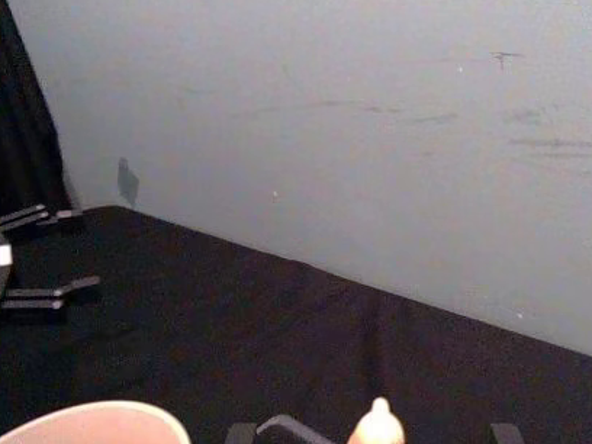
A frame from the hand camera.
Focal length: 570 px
**the depth at the spot at pixel (158, 145)?
[a] 77.6 centimeters
[b] 22.0 centimeters
[c] 41.3 centimeters**
a

**closer to camera: the spot at pixel (176, 92) or the spot at pixel (308, 163)?
[a] the spot at pixel (176, 92)
[b] the spot at pixel (308, 163)**
b

**The spot at pixel (92, 328) and the spot at pixel (528, 55): which one is nearer to the camera?
[a] the spot at pixel (528, 55)
[b] the spot at pixel (92, 328)**
a

**Estimate how far from the lens the spot at pixel (154, 244) is.
[a] 36.1 centimeters
[b] 75.6 centimeters**
b

